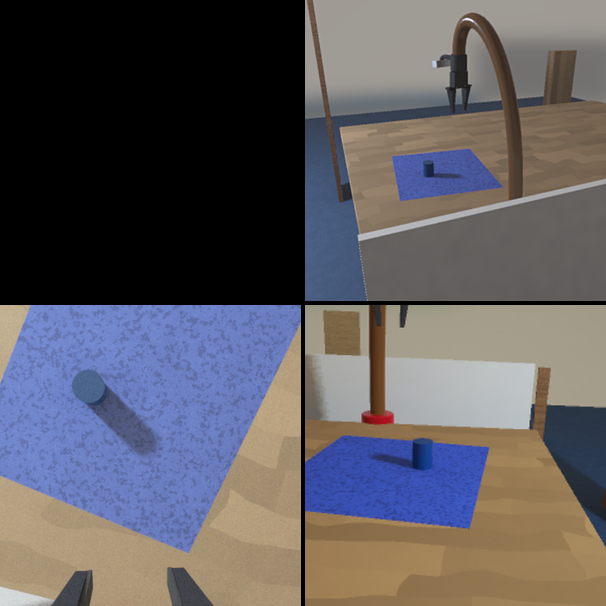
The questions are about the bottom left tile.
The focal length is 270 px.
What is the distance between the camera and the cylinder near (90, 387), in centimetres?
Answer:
32.7 cm
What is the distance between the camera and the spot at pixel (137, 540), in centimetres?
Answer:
41.3 cm
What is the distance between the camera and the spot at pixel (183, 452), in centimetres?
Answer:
40.4 cm
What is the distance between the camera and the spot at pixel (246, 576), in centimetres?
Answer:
43.9 cm
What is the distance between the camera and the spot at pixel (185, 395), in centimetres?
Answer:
39.4 cm
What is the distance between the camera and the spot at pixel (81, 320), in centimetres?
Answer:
36.7 cm
